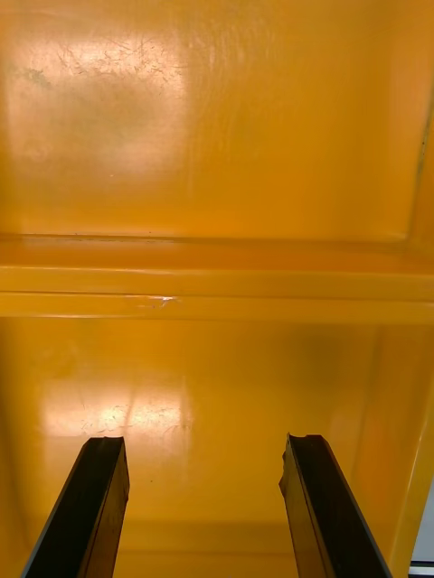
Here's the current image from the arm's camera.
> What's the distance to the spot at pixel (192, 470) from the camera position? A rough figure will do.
Around 31 cm.
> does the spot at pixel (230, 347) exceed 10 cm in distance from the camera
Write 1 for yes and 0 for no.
1
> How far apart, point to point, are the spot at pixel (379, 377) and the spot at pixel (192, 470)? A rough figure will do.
My estimate is 18 cm.
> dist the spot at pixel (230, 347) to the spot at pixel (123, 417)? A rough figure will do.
Straight line: 11 cm.
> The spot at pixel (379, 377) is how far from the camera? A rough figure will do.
Roughly 27 cm from the viewpoint.
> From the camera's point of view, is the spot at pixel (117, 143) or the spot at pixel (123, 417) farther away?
It's the spot at pixel (123, 417).
